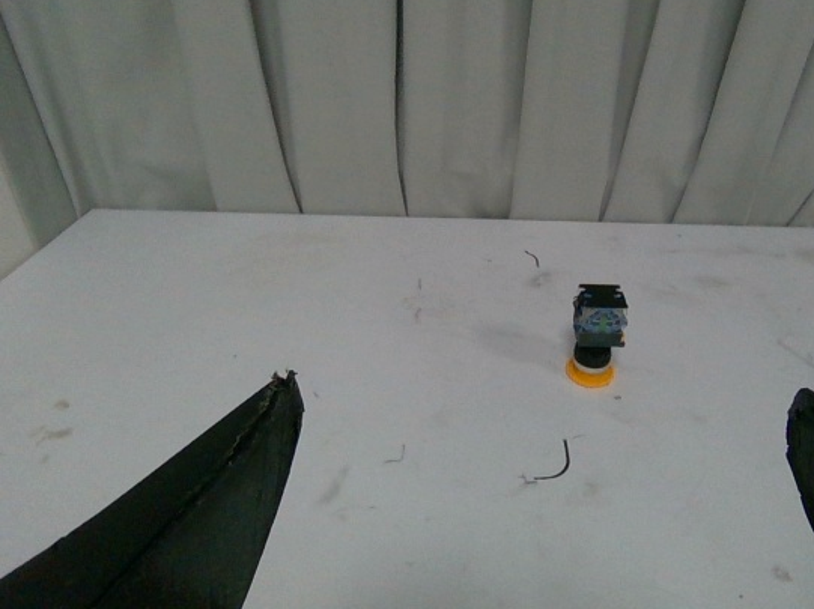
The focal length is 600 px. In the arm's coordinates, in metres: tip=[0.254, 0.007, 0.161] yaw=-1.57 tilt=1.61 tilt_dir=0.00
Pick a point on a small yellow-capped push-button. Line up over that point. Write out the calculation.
Small yellow-capped push-button: at (598, 336)
Going straight down, the gripper lands: below the picture
Offset right in the picture: about 0.086 m
Offset up in the picture: about 0.287 m
Picture right, in the arm's axes = (cos(yaw), sin(yaw)) = (cos(-1.57), sin(-1.57)) = (0.001, -1.000)
Picture up, in the arm's axes = (-sin(yaw), cos(yaw)) = (1.000, 0.001)
Move = offset right * picture right + offset up * picture up = 0.086 * (0.001, -1.000) + 0.287 * (1.000, 0.001) = (0.287, -0.086) m
New position = tip + move = (0.254, 0.007) + (0.287, -0.086) = (0.541, -0.079) m
Distance to move = sqrt(0.287^2 + (-0.086)^2) = 0.300 m
Lined up before the move (within 0.02 m)? 0.300 >= 0.02, so no
